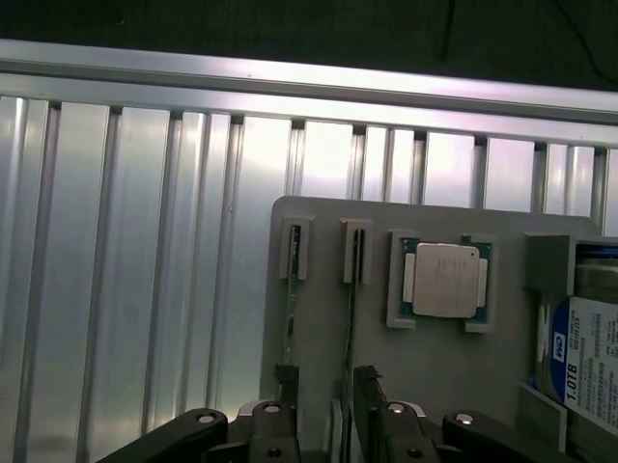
Less than 0.096 m from the camera: is that where the ram at (353, 299) is?
no

Less than 0.2 m from the camera: is that where the ribbed aluminium table at (146, 289) is?
no

Less than 0.9 m from the camera: is that where the spot at pixel (45, 35) is?
no

Less than 0.1 m from the camera: is that where the gray parts holder at (319, 217) is?
no

Less than 0.3 m from the camera: is that where the blue-labelled hard drive at (591, 361) is?
yes

Less than 0.47 m from the camera: is that where the processor at (444, 280) is?
yes

